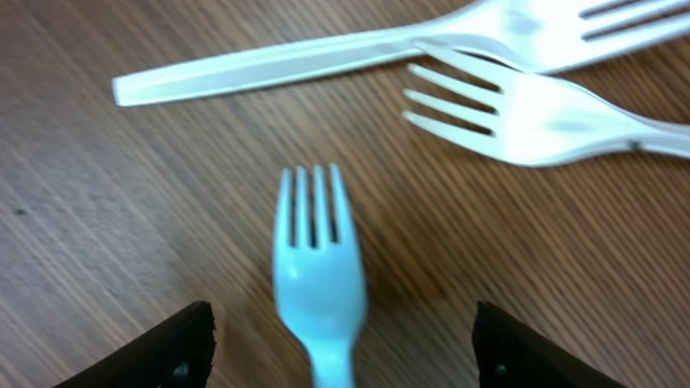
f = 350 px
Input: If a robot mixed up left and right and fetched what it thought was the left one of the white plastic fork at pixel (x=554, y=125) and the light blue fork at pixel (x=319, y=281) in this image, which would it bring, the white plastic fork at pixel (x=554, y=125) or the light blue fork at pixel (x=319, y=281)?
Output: The white plastic fork
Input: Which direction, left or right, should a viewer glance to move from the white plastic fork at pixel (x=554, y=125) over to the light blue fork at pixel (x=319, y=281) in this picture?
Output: Left
